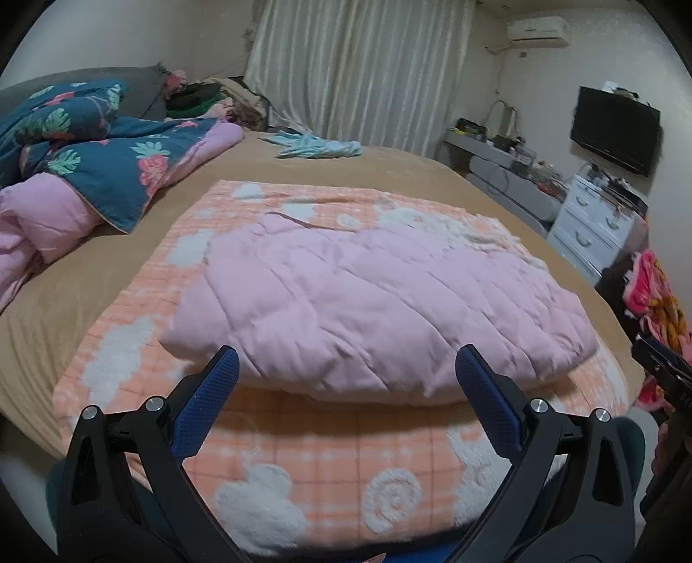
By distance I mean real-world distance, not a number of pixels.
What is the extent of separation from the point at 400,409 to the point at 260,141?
156.4 centimetres

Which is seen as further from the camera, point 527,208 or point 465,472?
point 527,208

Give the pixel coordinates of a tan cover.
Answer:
[56,302]

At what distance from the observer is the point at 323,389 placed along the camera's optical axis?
0.21 meters

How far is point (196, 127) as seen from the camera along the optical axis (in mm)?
962

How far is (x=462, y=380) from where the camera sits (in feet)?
0.34

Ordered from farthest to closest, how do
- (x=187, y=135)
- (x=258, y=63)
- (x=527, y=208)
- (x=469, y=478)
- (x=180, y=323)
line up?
(x=258, y=63) → (x=527, y=208) → (x=187, y=135) → (x=469, y=478) → (x=180, y=323)

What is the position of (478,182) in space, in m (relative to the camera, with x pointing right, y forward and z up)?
(1.213, 2.121, 0.851)

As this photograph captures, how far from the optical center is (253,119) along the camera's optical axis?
1993 millimetres

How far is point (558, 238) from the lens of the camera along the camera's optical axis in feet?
4.33

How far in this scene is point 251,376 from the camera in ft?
0.63

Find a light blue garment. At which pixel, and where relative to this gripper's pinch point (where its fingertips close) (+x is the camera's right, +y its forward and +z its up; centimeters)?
[321, 147], offset (-11.9, 105.3, 65.5)

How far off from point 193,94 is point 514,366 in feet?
7.72

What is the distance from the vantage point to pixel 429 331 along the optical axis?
0.24 meters

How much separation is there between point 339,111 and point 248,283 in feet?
9.17

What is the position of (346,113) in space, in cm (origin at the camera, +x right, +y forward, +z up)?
(0.6, 244.5, 171.3)

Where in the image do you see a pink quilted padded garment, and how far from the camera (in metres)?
(366, 302), 0.249 metres

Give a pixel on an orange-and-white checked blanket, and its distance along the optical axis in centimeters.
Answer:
[328,458], 21.7 centimeters

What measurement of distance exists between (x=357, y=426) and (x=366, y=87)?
2.94 meters

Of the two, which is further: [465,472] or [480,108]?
[480,108]

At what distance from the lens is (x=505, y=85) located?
6.566 feet
